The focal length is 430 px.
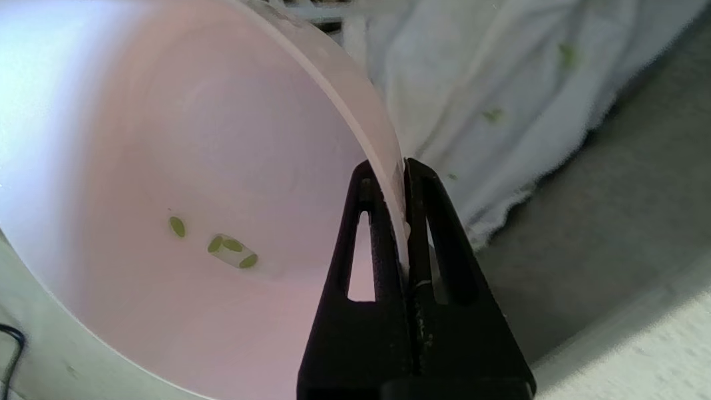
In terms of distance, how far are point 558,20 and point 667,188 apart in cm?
15.4

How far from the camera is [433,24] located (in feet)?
1.13

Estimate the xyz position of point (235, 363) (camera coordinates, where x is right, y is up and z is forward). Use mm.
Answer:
(-52, -70, 186)

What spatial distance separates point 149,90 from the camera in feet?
0.60

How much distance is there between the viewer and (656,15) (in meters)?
0.29

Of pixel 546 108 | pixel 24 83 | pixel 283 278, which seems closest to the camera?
pixel 24 83

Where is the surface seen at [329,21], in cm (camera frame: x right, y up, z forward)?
(-2.4, 16.5, 39.3)

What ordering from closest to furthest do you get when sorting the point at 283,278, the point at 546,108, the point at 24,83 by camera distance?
1. the point at 24,83
2. the point at 283,278
3. the point at 546,108

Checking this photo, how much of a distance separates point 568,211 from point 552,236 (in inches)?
1.09

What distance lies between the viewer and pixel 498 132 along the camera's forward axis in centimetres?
36.3

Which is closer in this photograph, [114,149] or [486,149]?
[114,149]

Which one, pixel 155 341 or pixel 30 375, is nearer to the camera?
pixel 155 341

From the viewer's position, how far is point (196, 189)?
0.672ft

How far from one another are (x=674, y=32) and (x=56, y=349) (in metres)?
0.58

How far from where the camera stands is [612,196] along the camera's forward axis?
348 mm

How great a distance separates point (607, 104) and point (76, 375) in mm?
526

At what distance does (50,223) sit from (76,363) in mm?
301

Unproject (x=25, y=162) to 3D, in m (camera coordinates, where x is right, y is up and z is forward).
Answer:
(-0.129, 0.015, 0.165)

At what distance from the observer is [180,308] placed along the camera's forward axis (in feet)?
0.65

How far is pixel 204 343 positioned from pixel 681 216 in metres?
0.35

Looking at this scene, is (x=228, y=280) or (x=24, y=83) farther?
(x=228, y=280)

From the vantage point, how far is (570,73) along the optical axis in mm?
324

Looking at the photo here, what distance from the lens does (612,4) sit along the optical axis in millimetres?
294
